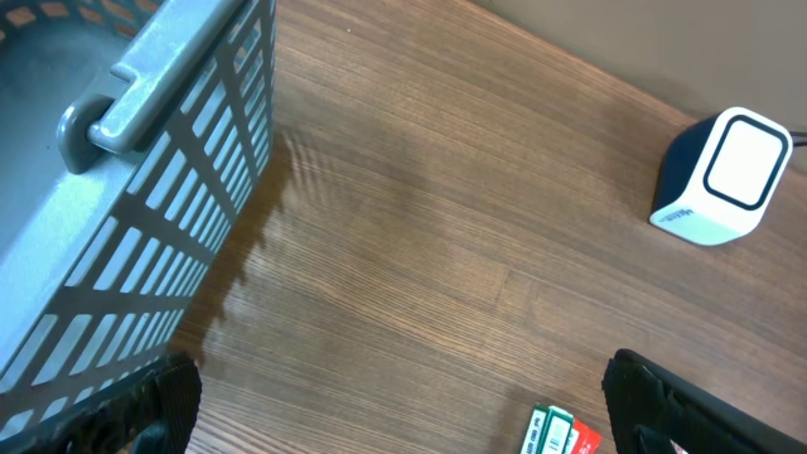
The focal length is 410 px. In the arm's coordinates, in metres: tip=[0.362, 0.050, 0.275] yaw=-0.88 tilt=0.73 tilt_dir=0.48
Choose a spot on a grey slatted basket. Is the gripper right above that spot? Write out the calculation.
Grey slatted basket: at (135, 121)
Where the gripper would land: (344, 343)
Offset right in the picture ~ -0.069 m
Offset up in the picture ~ 0.061 m
Picture right, in the arm's axes = (cos(yaw), sin(yaw)) = (cos(-0.88), sin(-0.88)) = (0.637, -0.771)
Picture up, in the arm's axes = (-sin(yaw), cos(yaw)) = (0.771, 0.637)
Move = offset right * picture right + offset up * picture up = -0.069 * (0.637, -0.771) + 0.061 * (0.771, 0.637) = (0.003, 0.092) m
New position = tip + move = (0.362, 0.050) + (0.003, 0.092) = (0.365, 0.142) m
Length of the move = sqrt(0.003**2 + 0.092**2) = 0.092 m
Lined up (within 0.02 m)? 0.092 >= 0.02, so no
